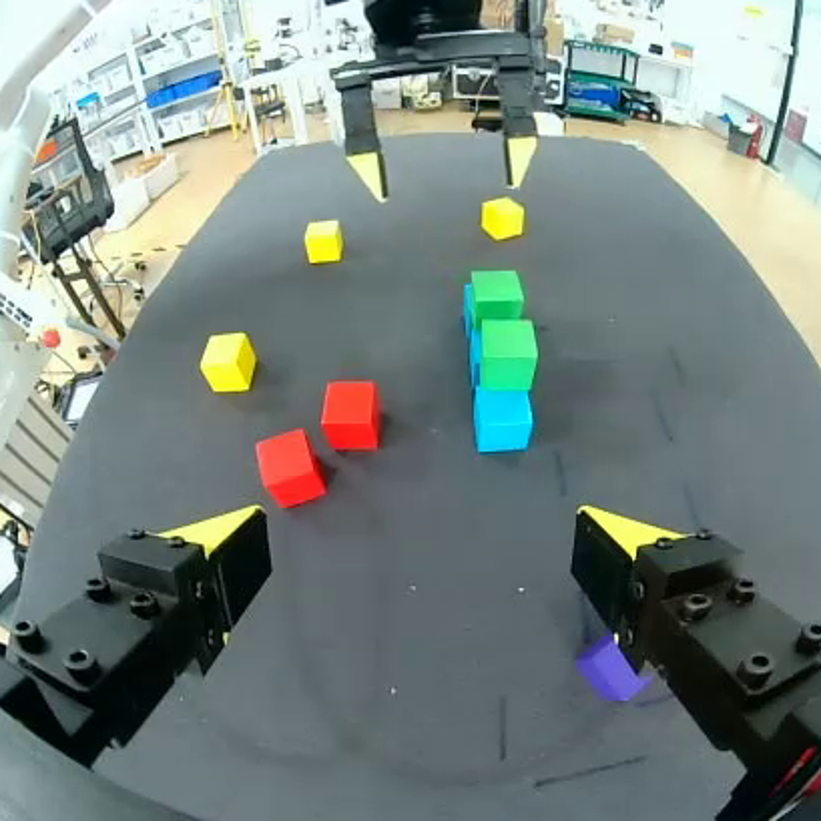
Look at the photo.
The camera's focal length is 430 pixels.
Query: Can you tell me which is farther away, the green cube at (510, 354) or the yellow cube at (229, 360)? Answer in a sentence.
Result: The yellow cube, it's more distant.
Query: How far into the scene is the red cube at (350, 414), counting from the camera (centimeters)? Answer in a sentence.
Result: I'd estimate 24.0 centimetres.
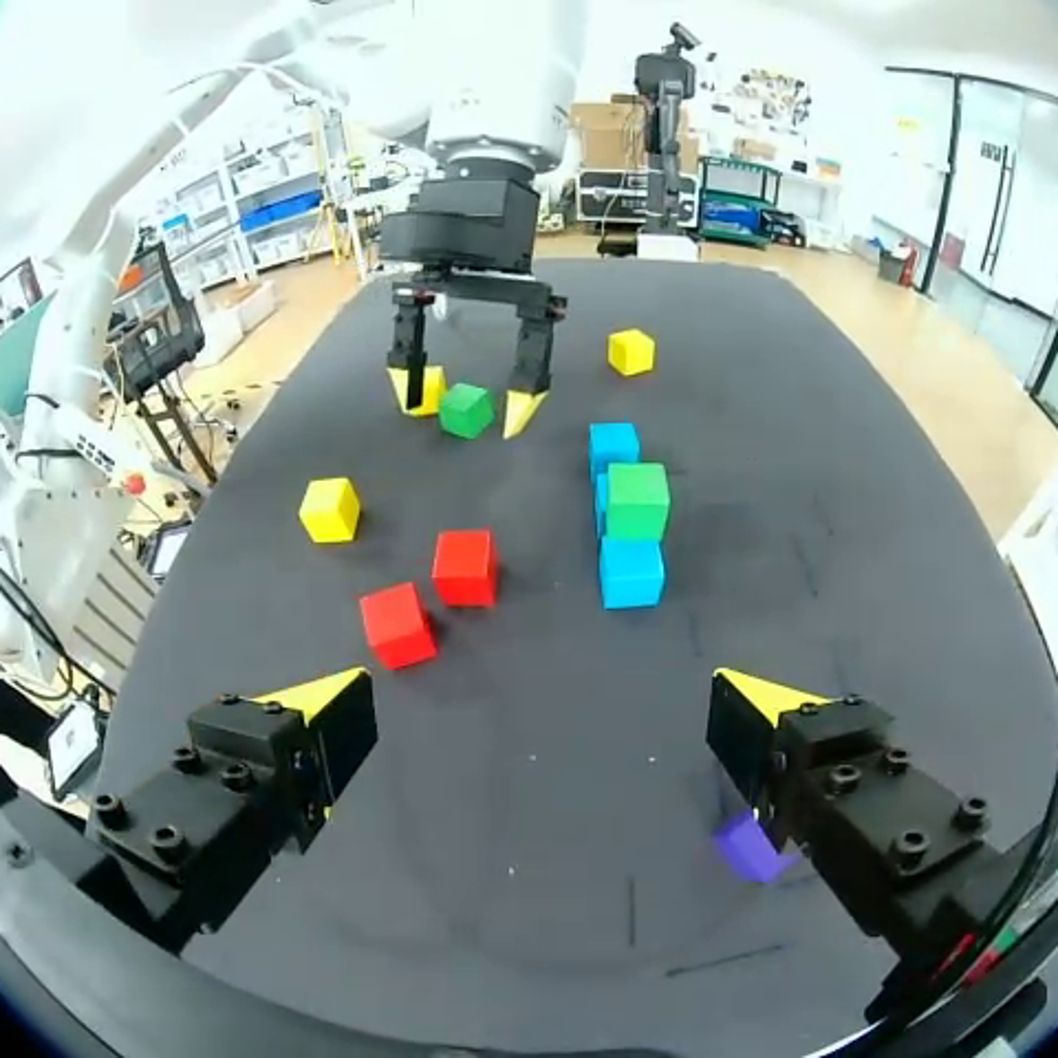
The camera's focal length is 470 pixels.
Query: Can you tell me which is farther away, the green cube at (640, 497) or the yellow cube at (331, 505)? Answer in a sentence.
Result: The yellow cube, it's more distant.
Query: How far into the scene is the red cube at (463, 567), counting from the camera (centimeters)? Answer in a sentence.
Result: I'd estimate 24.0 centimetres.
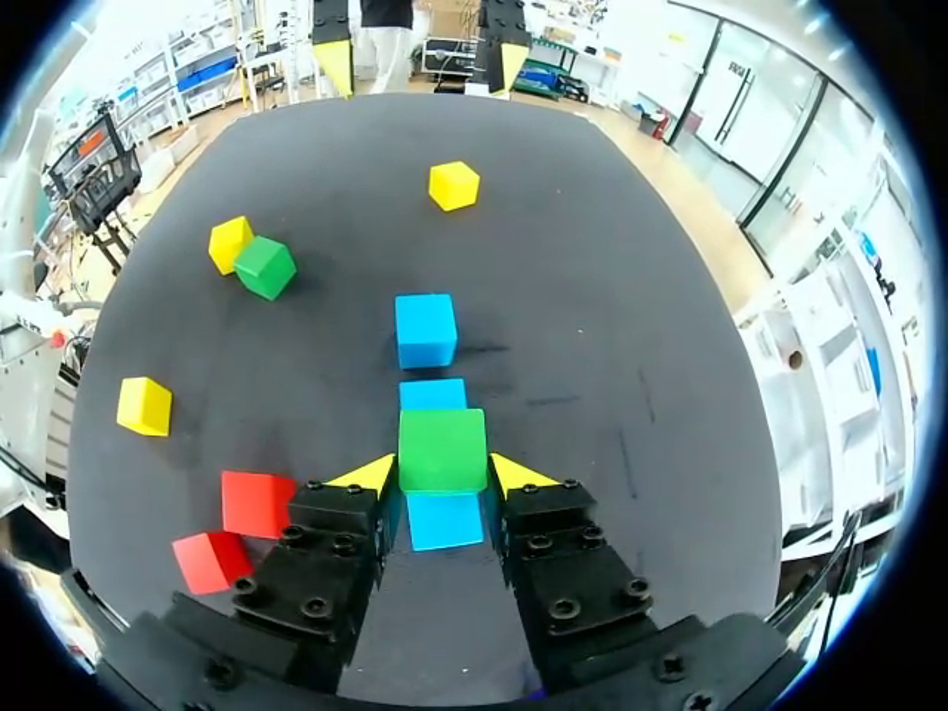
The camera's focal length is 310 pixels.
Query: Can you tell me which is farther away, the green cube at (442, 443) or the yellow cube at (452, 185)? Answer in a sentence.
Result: The yellow cube, it's more distant.
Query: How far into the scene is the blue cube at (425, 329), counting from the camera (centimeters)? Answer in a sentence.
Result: I'd estimate 15.9 centimetres.
